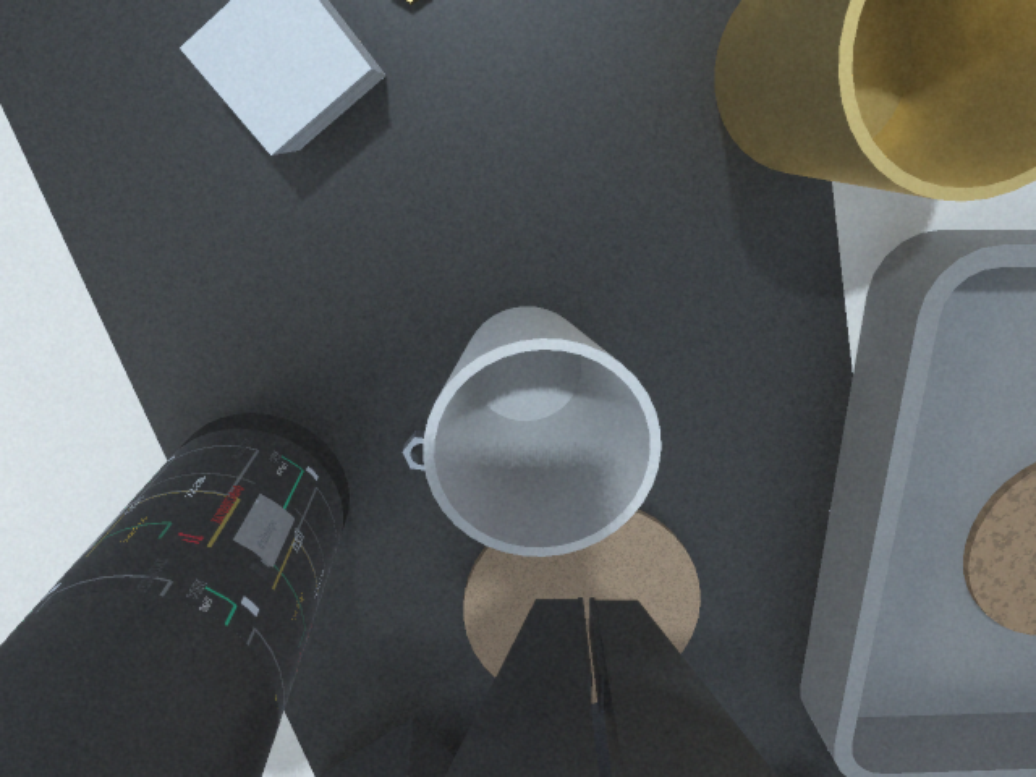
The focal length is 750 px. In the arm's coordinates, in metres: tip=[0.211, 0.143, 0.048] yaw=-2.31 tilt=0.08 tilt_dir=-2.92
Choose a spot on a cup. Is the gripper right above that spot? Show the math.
Cup: pixel (539, 437)
Where the gripper would land: (531, 362)
Error right in the picture ≈ 0.002 m
Error up in the picture ≈ -0.023 m
Picture right, in the arm's axes = (cos(yaw), sin(yaw)) = (cos(-2.31), sin(-2.31)) = (-0.674, -0.739)
Picture up, in the arm's axes = (-sin(yaw), cos(yaw)) = (0.739, -0.674)
Move = error right × picture right + error up × picture up = 0.002 × (-0.674, -0.739) + (-0.023) × (0.739, -0.674) = (-0.018, 0.014) m
New position = tip + move = (0.211, 0.143) + (-0.018, 0.014) = (0.193, 0.157) m
Length of the move = √((-0.018)² + 0.014²) = 0.023 m
Lined up (within 0.02 m)? 0.023 ≥ 0.02, so no
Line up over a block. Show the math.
Block: pixel (284, 67)
Where the gripper would land: (531, 362)
Error right in the picture ≈ -0.071 m
Error up in the picture ≈ 0.097 m
Picture right, in the arm's axes = (cos(yaw), sin(yaw)) = (cos(-2.31), sin(-2.31)) = (-0.674, -0.739)
Picture up, in the arm's axes = (-sin(yaw), cos(yaw)) = (0.739, -0.674)
Move = error right × picture right + error up × picture up = -0.071 × (-0.674, -0.739) + 0.097 × (0.739, -0.674) = (0.120, -0.013) m
New position = tip + move = (0.211, 0.143) + (0.120, -0.013) = (0.331, 0.130) m
Length of the move = √(0.120² + (-0.013)²) = 0.121 m
Lined up to begin with (within 0.02 m)? 0.121 ≥ 0.02, so no
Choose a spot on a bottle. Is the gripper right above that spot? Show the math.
Bottle: pixel (180, 615)
Where the gripper would land: (531, 362)
Error right in the picture ≈ -0.087 m
Error up in the picture ≈ -0.023 m
Picture right, in the arm's axes = (cos(yaw), sin(yaw)) = (cos(-2.31), sin(-2.31)) = (-0.674, -0.739)
Picture up, in the arm's axes = (-sin(yaw), cos(yaw)) = (0.739, -0.674)
Move = error right × picture right + error up × picture up = -0.087 × (-0.674, -0.739) + (-0.023) × (0.739, -0.674) = (0.042, 0.080) m
New position = tip + move = (0.211, 0.143) + (0.042, 0.080) = (0.253, 0.223) m
Length of the move = √(0.042² + 0.080²) = 0.090 m
Lined up (within 0.02 m)? 0.090 ≥ 0.02, so no
